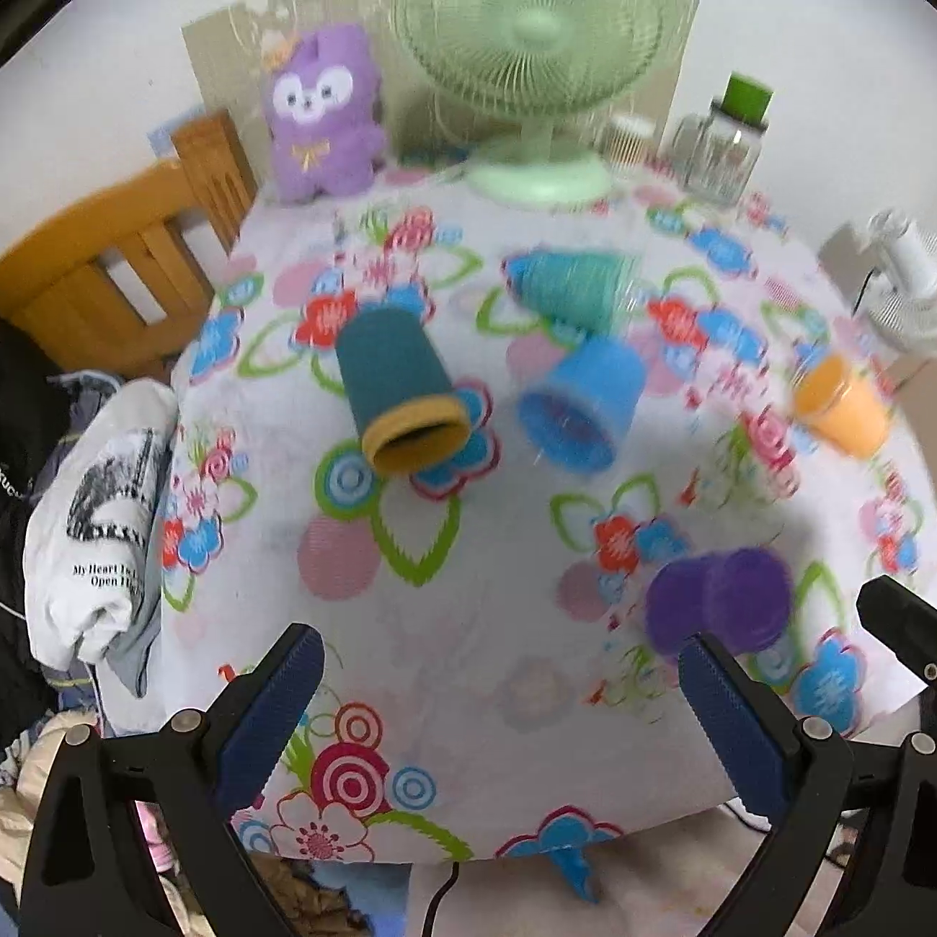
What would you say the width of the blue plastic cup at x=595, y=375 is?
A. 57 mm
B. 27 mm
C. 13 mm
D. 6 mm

A

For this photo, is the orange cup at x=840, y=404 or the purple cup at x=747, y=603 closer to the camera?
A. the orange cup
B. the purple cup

B

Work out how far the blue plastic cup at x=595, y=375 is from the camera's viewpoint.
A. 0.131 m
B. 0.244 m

B

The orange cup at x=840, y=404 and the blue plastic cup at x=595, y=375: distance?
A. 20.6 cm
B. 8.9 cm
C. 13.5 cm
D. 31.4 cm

A

